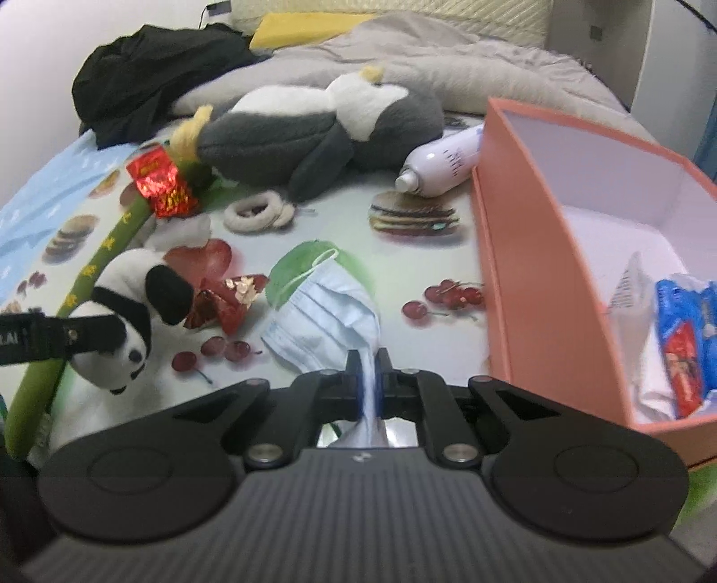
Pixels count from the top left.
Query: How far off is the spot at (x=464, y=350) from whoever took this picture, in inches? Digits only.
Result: 8.9
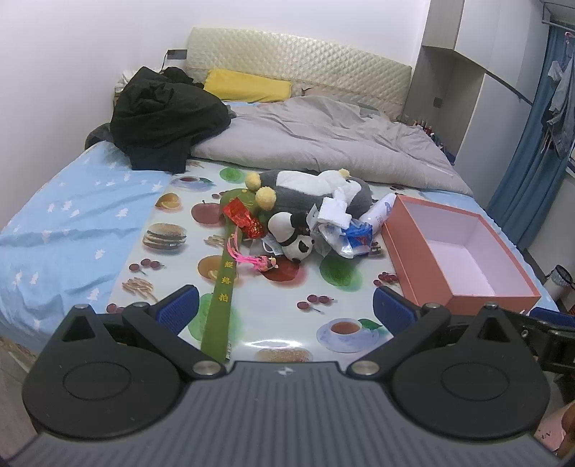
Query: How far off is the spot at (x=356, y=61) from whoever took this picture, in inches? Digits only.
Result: 70.4
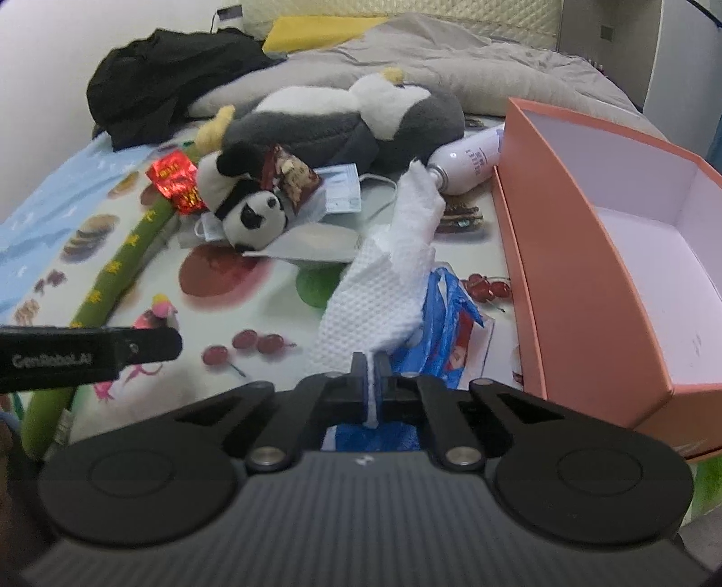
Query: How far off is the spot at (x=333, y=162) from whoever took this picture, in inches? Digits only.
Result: 13.6
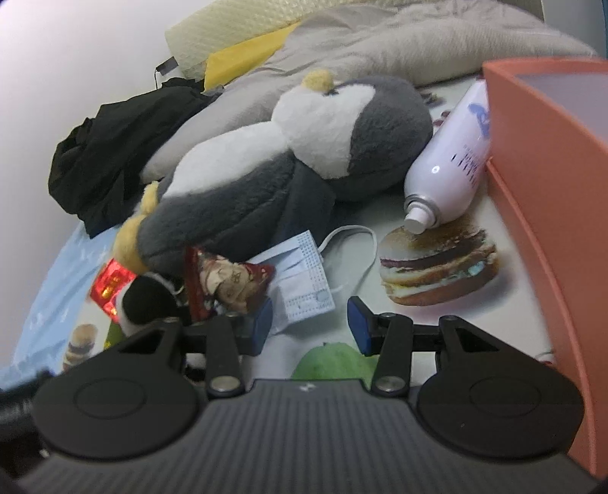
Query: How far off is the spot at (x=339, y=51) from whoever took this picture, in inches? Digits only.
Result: 18.8
